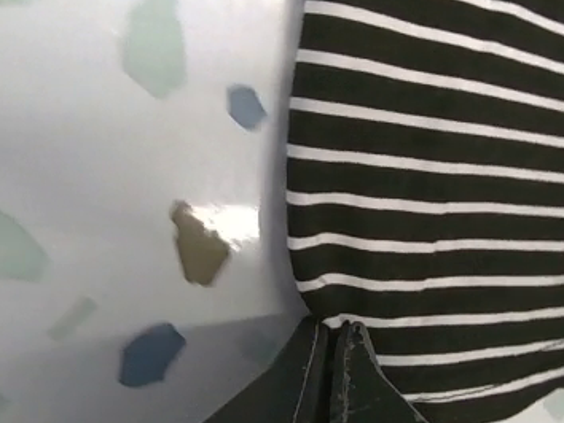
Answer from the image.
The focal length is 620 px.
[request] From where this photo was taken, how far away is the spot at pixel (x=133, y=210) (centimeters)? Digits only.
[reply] 13
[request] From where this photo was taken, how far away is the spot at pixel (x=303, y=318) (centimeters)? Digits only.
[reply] 14
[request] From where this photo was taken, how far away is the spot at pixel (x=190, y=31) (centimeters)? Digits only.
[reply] 12
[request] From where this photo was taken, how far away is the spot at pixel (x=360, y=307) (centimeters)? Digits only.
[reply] 15
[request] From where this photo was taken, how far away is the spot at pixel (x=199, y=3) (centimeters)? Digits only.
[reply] 12
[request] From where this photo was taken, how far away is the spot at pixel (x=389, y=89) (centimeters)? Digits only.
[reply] 14
